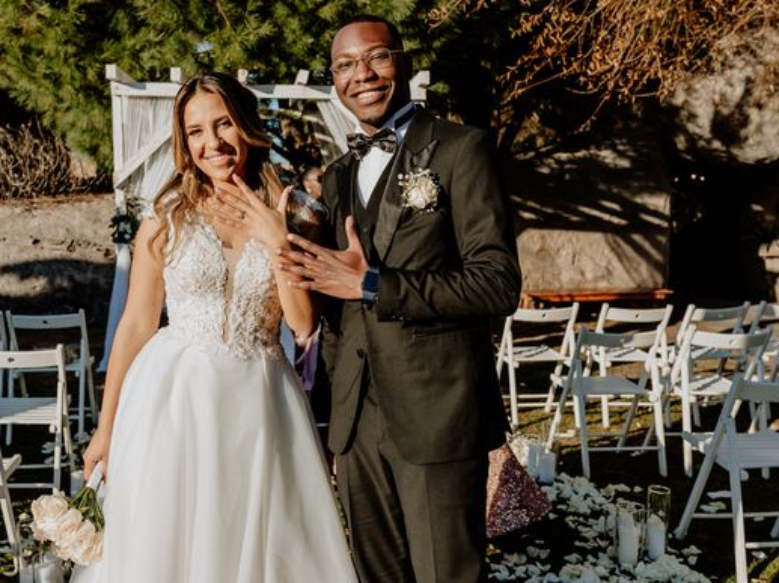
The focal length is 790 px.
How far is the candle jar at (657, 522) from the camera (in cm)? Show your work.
Opposite edges: (659, 484), (655, 559)
Physical span: about 37.9 cm
Span in pixels = sqrt((659 - 655)^2 + (559 - 484)^2) = 75 px
Depth = focal length * physical span / span in pixels = 790 * 37.9 / 75 = 399.2 cm
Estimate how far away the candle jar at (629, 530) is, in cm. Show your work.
Opposite edges: (629, 501), (626, 568)
Physical span: about 33.8 cm
Span in pixels = sqrt((629 - 626)^2 + (568 - 501)^2) = 67 px
Depth = focal length * physical span / span in pixels = 790 * 33.8 / 67 = 398.5 cm
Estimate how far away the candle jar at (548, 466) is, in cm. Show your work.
Opposite edges: (547, 448), (544, 484)
Physical span: about 22.8 cm
Span in pixels = sqrt((547 - 544)^2 + (484 - 448)^2) = 36 px
Depth = focal length * physical span / span in pixels = 790 * 22.8 / 36 = 500.3 cm
